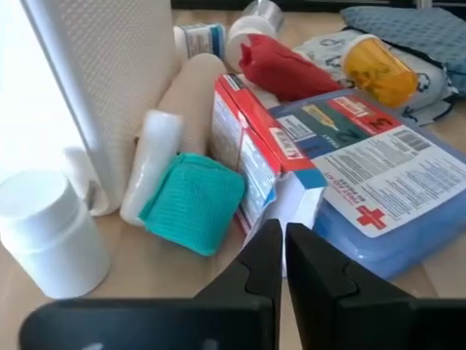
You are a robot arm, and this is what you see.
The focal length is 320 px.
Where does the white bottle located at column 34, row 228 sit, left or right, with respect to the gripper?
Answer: From what I can see, left.
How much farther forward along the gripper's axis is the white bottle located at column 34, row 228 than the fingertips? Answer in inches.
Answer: 1.5 in in the pointing direction.
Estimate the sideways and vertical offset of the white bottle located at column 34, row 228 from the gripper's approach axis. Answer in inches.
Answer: It's 4.7 in to the left and 0.8 in down.
